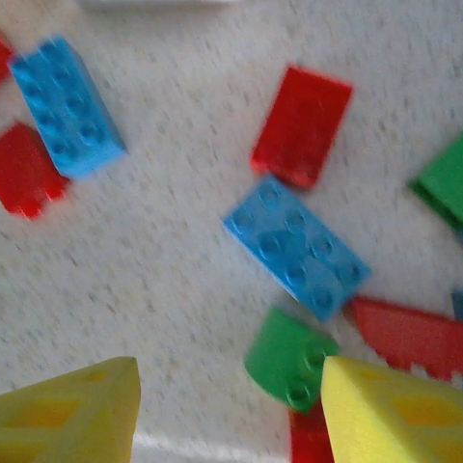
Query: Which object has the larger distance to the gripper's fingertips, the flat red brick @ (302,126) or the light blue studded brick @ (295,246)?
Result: The flat red brick.
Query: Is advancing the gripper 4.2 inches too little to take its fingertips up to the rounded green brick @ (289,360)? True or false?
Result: False.
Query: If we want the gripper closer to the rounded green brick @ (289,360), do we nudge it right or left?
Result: Right.
